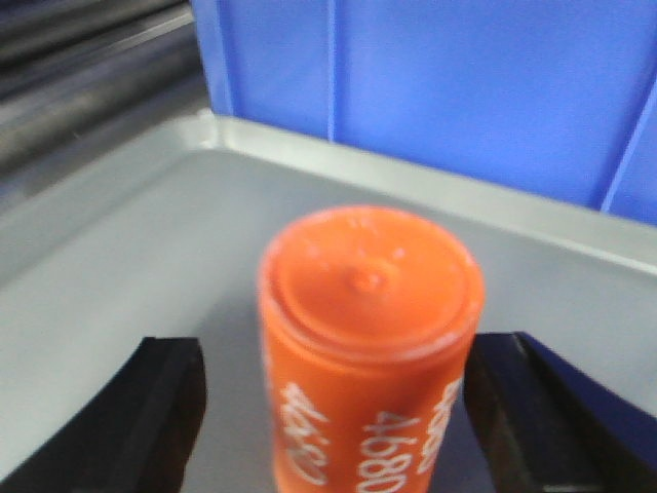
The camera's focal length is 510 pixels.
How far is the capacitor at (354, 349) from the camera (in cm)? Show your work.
Real size: about 3.8 cm
Edges: (263, 349), (469, 349)
Size in the image = 469 - 263 = 206 px
Distance = focal length * real size / size in the image = 510 * 3.8 / 206 = 9.4 cm
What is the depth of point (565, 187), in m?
0.232
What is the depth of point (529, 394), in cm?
8.4
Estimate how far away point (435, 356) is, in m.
0.085
